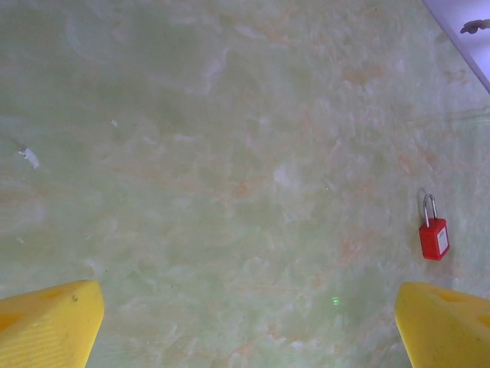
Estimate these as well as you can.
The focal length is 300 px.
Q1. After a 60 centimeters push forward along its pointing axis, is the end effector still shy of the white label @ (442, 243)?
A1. no

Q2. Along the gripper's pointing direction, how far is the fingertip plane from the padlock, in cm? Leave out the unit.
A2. 24.7

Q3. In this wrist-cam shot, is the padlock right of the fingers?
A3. yes

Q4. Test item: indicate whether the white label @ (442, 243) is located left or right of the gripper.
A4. right

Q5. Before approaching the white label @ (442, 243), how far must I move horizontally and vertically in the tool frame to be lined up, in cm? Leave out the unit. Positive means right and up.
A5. (26.1, -19.4)

